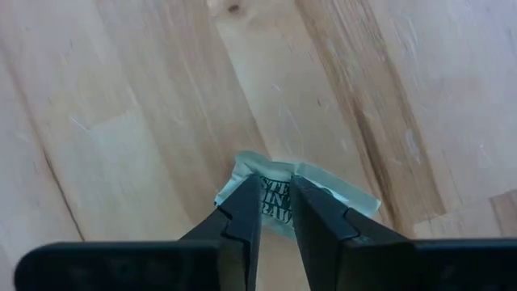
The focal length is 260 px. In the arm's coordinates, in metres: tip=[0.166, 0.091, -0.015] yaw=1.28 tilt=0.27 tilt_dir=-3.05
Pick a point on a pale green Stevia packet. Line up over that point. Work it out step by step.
Pale green Stevia packet: pixel (275, 172)
Spot straight below the gripper: (282, 189)
Offset right in the picture ~ -0.003 m
Offset up in the picture ~ 0.009 m
Picture right, in the arm's axes = (cos(yaw), sin(yaw)) = (cos(1.28), sin(1.28)) = (0.287, 0.958)
Picture up, in the arm's axes = (-sin(yaw), cos(yaw)) = (-0.958, 0.287)
Move = offset right * picture right + offset up * picture up = -0.003 * (0.287, 0.958) + 0.009 * (-0.958, 0.287) = (-0.009, 0.000) m
New position = tip + move = (0.166, 0.091) + (-0.009, 0.000) = (0.157, 0.091) m
Distance to move = sqrt((-0.009)**2 + 0.000**2) = 0.009 m
Lined up before the move (within 0.02 m)? 0.009 < 0.02, so yes
